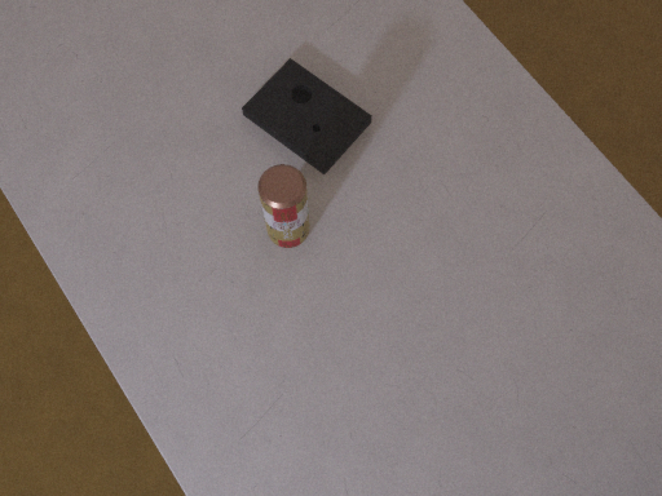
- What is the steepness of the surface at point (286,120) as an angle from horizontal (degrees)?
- 0 degrees.
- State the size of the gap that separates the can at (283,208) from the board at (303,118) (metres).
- 0.060m.
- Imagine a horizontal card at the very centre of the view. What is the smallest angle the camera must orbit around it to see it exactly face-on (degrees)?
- 20 degrees.
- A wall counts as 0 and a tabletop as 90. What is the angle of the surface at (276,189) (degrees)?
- 90 degrees.
